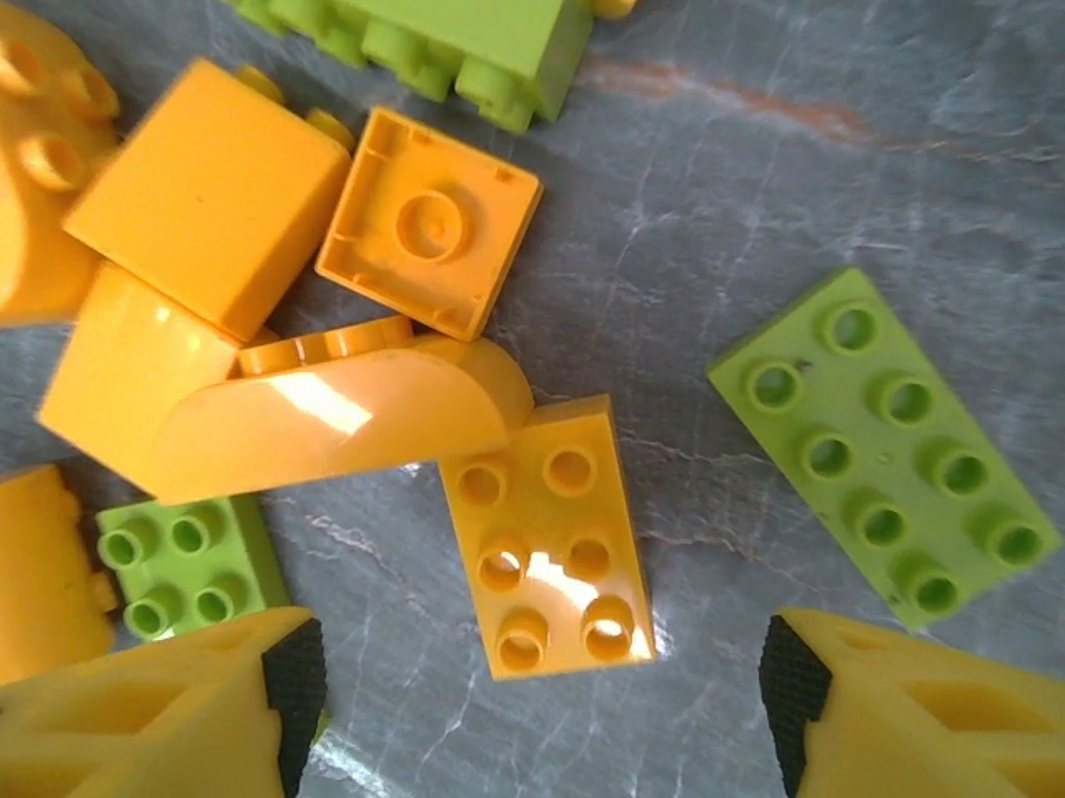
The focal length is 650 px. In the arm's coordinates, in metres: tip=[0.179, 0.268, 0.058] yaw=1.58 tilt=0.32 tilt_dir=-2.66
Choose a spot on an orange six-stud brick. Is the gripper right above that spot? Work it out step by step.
Orange six-stud brick: pixel (544, 542)
Spot straight below the gripper: (561, 568)
Error right in the picture ≈ -0.003 m
Error up in the picture ≈ 0.005 m
Picture right, in the arm's axes = (cos(yaw), sin(yaw)) = (cos(1.58), sin(1.58)) = (-0.009, 1.000)
Picture up, in the arm's axes = (-sin(yaw), cos(yaw)) = (-1.000, -0.009)
Move = error right × picture right + error up × picture up = -0.003 × (-0.009, 1.000) + 0.005 × (-1.000, -0.009) = (-0.005, -0.003) m
New position = tip + move = (0.179, 0.268) + (-0.005, -0.003) = (0.174, 0.265) m
Distance to move = √((-0.005)² + (-0.003)²) = 0.006 m
Lined up (within 0.02 m)? 0.006 < 0.02, so yes
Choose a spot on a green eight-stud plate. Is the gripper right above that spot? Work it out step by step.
Green eight-stud plate: pixel (882, 439)
Spot straight below the gripper: (561, 568)
Error right in the picture ≈ 0.056 m
Error up in the picture ≈ 0.022 m
Picture right, in the arm's axes = (cos(yaw), sin(yaw)) = (cos(1.58), sin(1.58)) = (-0.009, 1.000)
Picture up, in the arm's axes = (-sin(yaw), cos(yaw)) = (-1.000, -0.009)
Move = error right × picture right + error up × picture up = 0.056 × (-0.009, 1.000) + 0.022 × (-1.000, -0.009) = (-0.023, 0.056) m
New position = tip + move = (0.179, 0.268) + (-0.023, 0.056) = (0.156, 0.324) m
Distance to move = √((-0.023)² + 0.056²) = 0.061 m
Lined up (within 0.02 m)? 0.061 ≥ 0.02, so no
